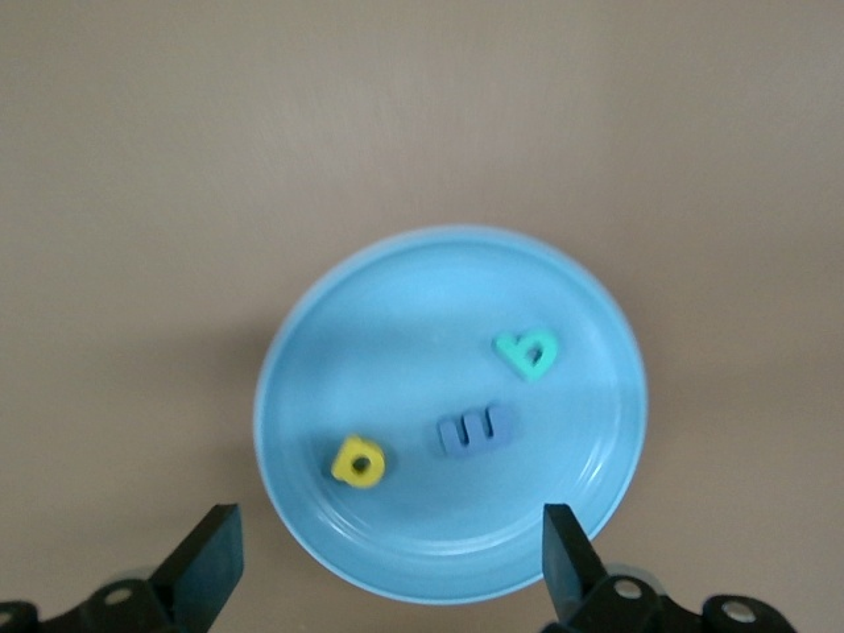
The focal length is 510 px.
(1) How far forward until the jaws are level with the blue plate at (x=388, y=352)?
Solution: 10.6 centimeters
(2) aligned with the blue plate within 2.3 centimeters? Write 1 for yes and 0 for no.
Solution: 0
